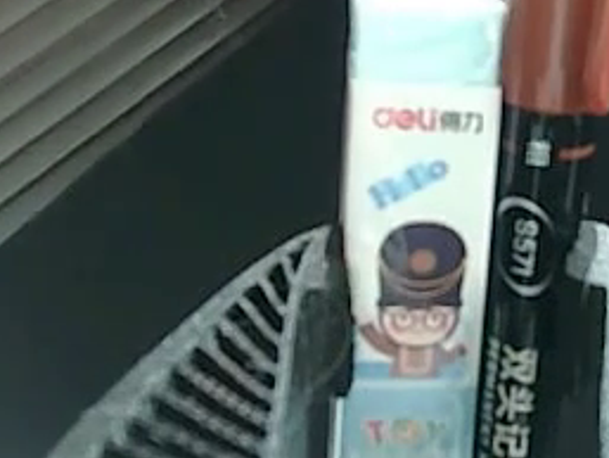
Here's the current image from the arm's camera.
Operator: Which of point 259,428 or point 264,212 is the shorter distance from the camera?
[A] point 259,428 [B] point 264,212
Robot: A
Operator: Is the camera closer to point 114,100 than to point 494,141?
[A] Yes [B] No
Robot: B
Operator: Say whether point 437,259 is located less than 170 mm from the camera that shot this.
[A] Yes [B] No
Robot: A
